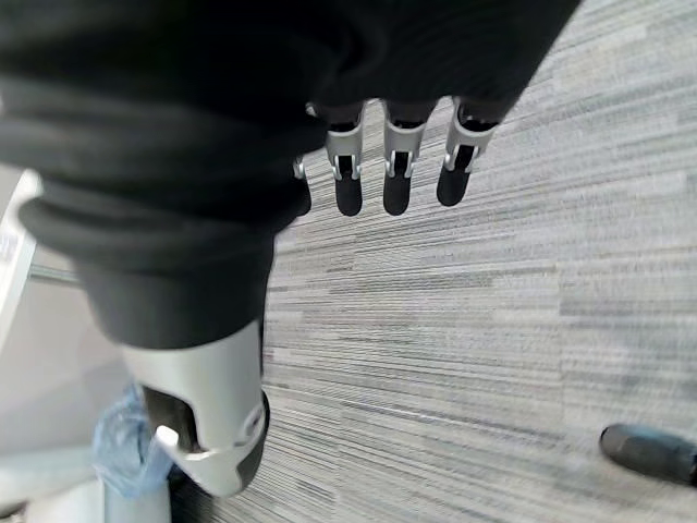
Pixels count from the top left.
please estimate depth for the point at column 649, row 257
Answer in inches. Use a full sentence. The camera is separated from the point at column 649, row 257 by 20.1 inches.
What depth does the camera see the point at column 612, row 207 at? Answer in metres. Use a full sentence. Seen from the camera, the point at column 612, row 207 lies at a depth of 0.549 metres.
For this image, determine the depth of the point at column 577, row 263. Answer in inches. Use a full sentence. The estimated depth of the point at column 577, row 263 from the camera is 22.3 inches.
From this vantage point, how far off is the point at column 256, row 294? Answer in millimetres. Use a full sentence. In camera coordinates, the point at column 256, row 294 has a depth of 64 millimetres.
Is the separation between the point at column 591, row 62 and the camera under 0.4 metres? No
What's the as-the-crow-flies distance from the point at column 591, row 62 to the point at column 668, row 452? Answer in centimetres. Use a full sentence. The direct distance between the point at column 591, row 62 and the point at column 668, row 452 works out to 63.4 centimetres.
